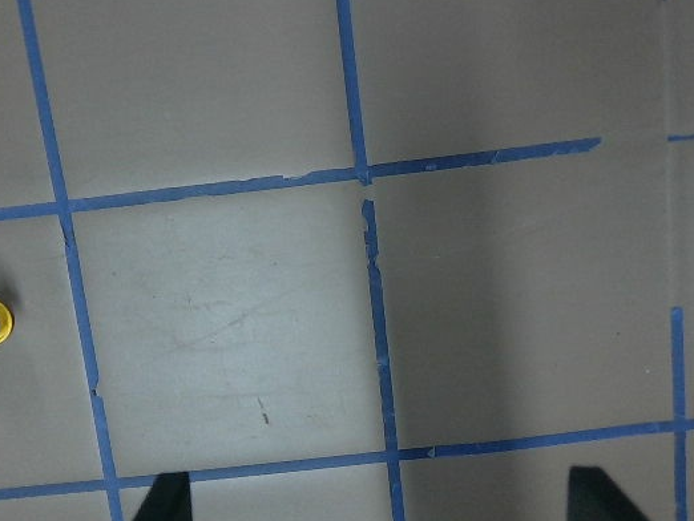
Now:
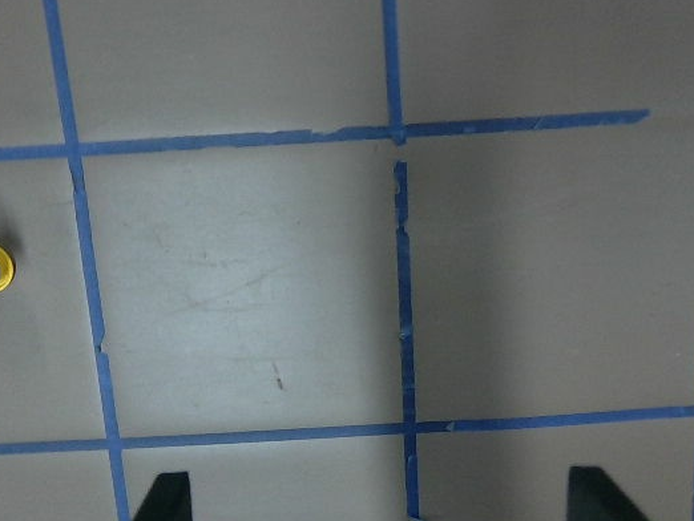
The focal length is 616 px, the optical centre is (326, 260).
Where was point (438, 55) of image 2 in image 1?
[395, 101]
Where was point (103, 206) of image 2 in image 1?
[92, 258]
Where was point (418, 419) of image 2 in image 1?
[400, 446]
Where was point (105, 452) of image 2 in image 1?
[103, 492]
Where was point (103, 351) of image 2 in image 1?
[97, 395]
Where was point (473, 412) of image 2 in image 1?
[454, 437]
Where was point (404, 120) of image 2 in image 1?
[369, 161]
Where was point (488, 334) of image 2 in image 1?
[463, 360]
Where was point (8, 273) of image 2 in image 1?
[7, 325]
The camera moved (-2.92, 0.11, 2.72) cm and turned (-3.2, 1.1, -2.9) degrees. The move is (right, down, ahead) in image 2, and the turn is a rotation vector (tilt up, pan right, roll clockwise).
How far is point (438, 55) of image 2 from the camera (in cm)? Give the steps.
Match in image 1: (395, 101)
Lens distortion: small
Corrected for the turn = (395, 101) rotated by (3.2, -1.1, 2.9) degrees = (393, 68)
Shift in x = 393 - 438 = -45 px
Pixels from centre = 393 - 326 = 67 px
Depth = (focal length * move right - pixels from centre * move ahead) / shift = (616 * (-2.92) - 67 * 2.72) / (-45) = (-1798.72 - 182.24) / (-45) = -1980.96 / (-45) = 44.0 cm
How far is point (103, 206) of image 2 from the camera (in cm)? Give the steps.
Match in image 1: (92, 258)
Lens distortion: small
Corrected for the turn = (92, 258) rotated by (3.2, -1.1, 2.9) degrees = (79, 211)
Shift in x = 79 - 103 = -24 px
Pixels from centre = 79 - 326 = -247 px
Depth = (focal length * move right - pixels from centre * move ahead) / shift = (616 * (-2.92) - (-247) * 2.72) / (-24) = (-1798.72 - (-671.84)) / (-24) = -1126.88 / (-24) = 47.0 cm
